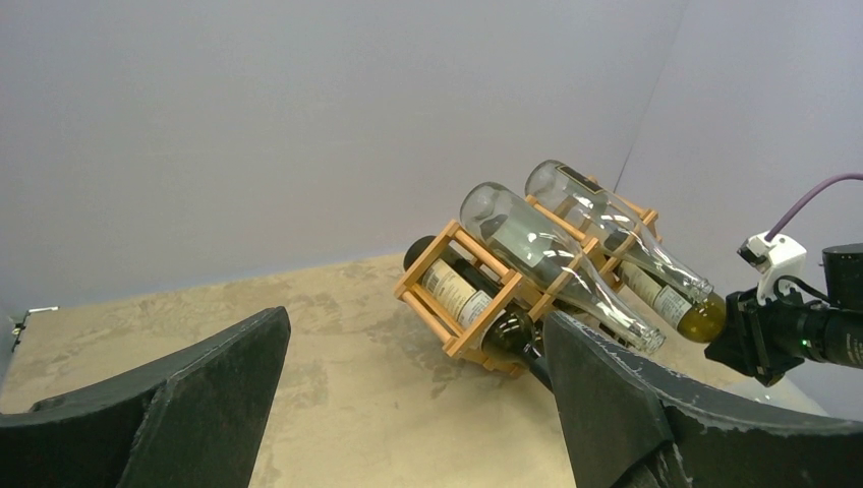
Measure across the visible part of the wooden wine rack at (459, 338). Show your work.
True size ≈ 12.5 cm
Edges: (447, 353), (495, 258)
Size in the image = √((495 - 447)² + (353 - 258)²) = 106 px
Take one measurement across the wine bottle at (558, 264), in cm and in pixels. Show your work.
True size ≈ 30.3 cm
Edges: (467, 197), (663, 341)
Size in the image = √((663 - 467)² + (341 - 197)²) = 243 px
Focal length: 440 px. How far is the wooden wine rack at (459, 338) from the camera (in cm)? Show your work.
Distance = focal length · true size / size in the image = 440 · 12.5 / 106 = 51.9 cm
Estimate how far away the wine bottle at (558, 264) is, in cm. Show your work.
Distance = focal length · true size / size in the image = 440 · 30.3 / 243 = 54.9 cm
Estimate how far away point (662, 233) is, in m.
0.976
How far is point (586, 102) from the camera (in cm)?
88.8
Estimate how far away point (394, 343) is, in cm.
71.1
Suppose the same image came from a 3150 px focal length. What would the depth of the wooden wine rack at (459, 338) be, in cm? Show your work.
Distance = focal length · true size / size in the image = 3150 · 12.5 / 106 = 371.5 cm
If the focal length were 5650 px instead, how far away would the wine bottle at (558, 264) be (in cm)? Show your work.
Distance = focal length · true size / size in the image = 5650 · 30.3 / 243 = 704.5 cm
